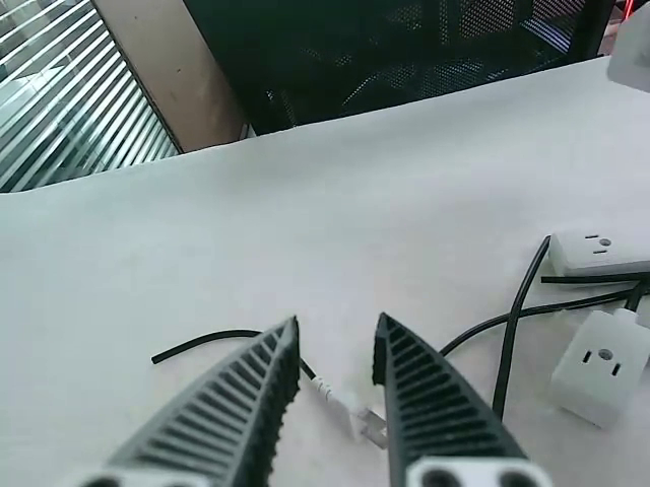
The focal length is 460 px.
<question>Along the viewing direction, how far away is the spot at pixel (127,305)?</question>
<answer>342 millimetres</answer>
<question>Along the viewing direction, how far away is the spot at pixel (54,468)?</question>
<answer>257 millimetres</answer>
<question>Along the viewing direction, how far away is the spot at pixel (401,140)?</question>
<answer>413 millimetres</answer>
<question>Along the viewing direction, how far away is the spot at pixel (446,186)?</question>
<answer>350 millimetres</answer>
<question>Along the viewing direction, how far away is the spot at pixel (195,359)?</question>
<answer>287 millimetres</answer>
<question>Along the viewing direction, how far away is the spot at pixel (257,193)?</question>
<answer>410 millimetres</answer>
